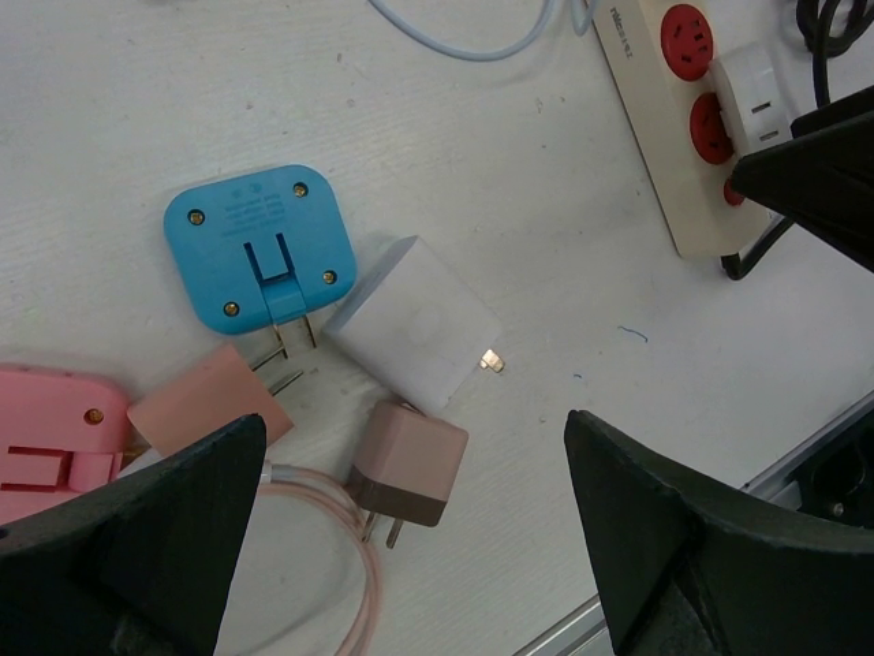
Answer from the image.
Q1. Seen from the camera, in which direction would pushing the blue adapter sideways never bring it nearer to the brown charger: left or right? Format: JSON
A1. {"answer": "left"}

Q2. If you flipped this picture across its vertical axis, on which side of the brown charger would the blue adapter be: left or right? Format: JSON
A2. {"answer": "right"}

